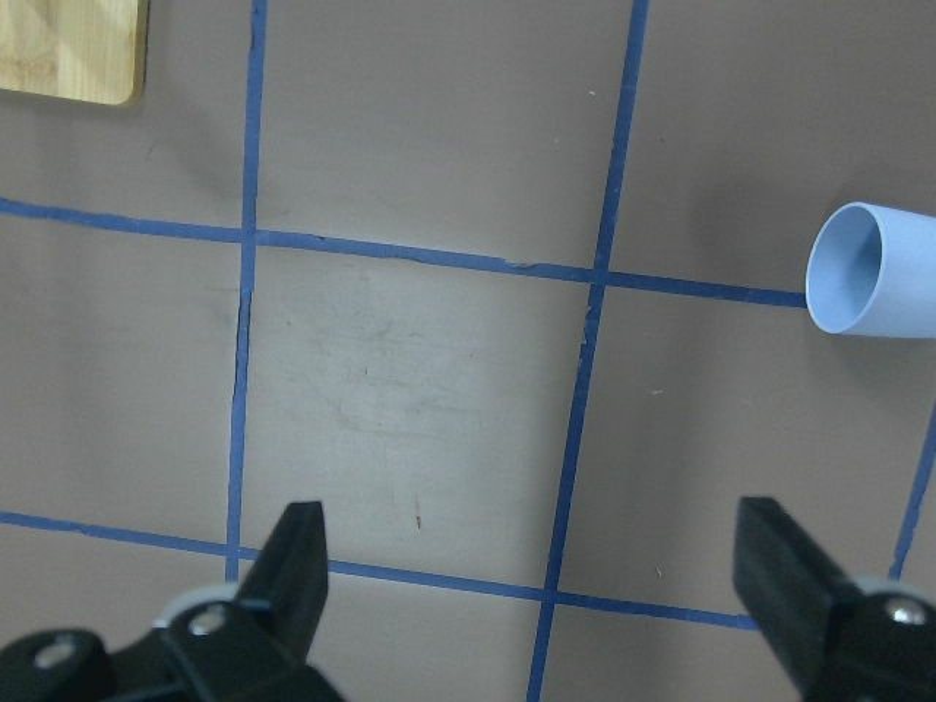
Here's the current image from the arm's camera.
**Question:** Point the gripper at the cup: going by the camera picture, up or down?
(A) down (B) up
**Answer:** (B)

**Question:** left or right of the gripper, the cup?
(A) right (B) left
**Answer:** (A)

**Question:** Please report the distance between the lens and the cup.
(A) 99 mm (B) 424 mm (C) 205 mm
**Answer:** (B)

